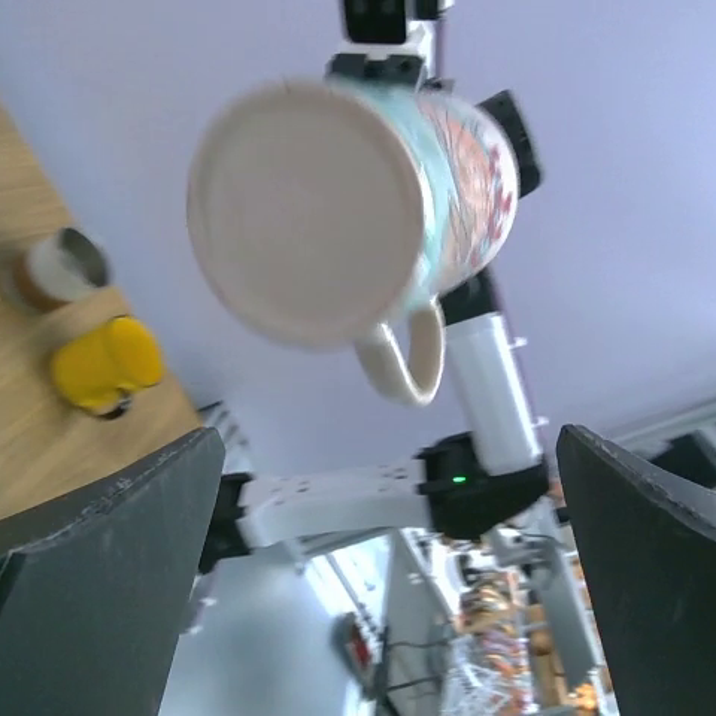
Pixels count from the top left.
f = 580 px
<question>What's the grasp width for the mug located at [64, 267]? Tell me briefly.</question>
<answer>Best guess: 6.9 cm.</answer>
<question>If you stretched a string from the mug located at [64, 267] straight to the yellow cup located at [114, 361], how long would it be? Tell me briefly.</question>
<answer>11.3 cm or so.</answer>
